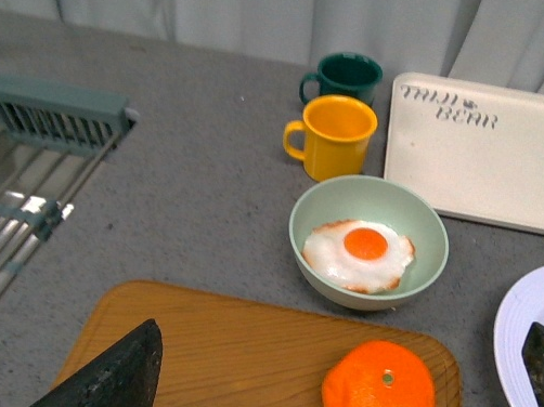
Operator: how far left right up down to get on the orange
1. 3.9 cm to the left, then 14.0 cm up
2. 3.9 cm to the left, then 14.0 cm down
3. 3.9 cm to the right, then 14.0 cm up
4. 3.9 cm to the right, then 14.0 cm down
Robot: 4
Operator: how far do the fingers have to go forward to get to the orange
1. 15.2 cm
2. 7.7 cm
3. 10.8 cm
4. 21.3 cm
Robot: 3
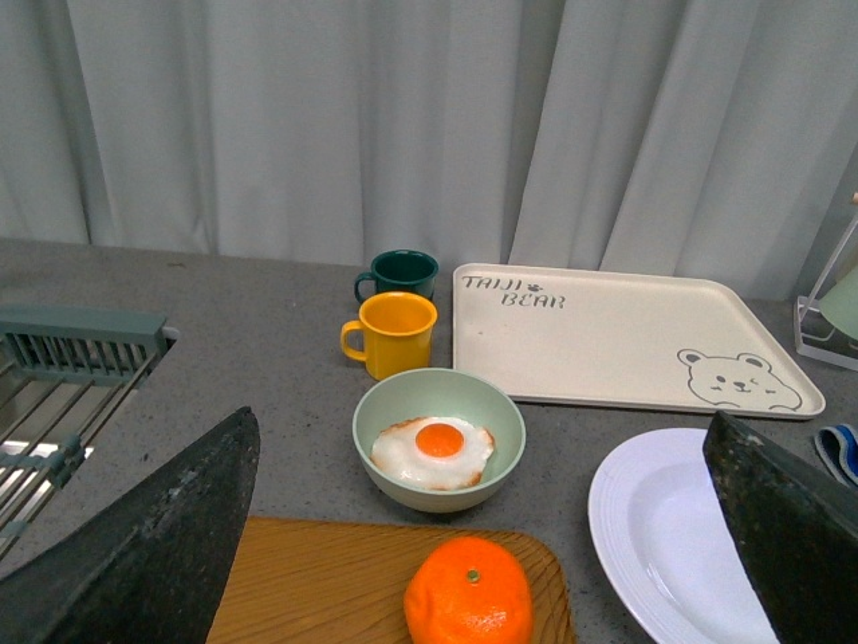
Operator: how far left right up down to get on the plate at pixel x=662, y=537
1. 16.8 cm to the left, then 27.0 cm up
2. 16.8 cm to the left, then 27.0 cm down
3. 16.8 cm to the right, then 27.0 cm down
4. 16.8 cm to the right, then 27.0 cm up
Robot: 3
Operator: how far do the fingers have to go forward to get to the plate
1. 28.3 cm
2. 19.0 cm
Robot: 2
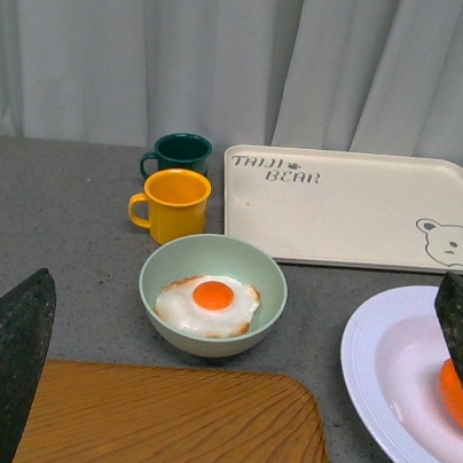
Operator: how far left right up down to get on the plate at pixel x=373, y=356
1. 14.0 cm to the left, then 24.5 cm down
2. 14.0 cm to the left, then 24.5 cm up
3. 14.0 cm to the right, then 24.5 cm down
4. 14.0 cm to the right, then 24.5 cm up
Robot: 3
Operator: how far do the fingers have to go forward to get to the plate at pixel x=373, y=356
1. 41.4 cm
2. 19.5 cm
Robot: 2
